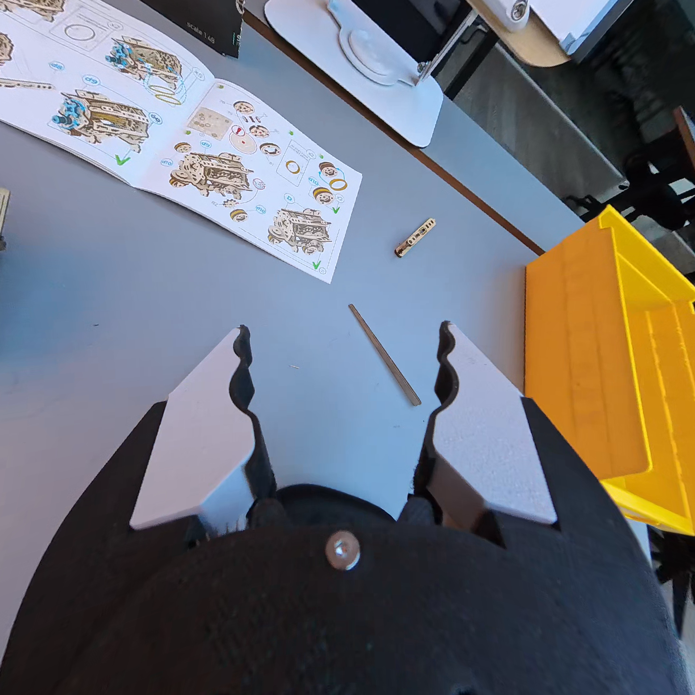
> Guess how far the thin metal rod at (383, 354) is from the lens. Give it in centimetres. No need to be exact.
Close to 25cm.
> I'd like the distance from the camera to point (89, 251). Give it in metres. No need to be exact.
0.18m or so.
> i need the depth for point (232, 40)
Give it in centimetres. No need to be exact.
It's about 26cm away.
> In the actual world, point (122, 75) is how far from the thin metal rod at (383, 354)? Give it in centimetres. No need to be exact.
Around 28cm, point to point.
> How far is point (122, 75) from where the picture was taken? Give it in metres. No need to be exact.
Estimated at 0.21m.
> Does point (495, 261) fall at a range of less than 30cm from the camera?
no
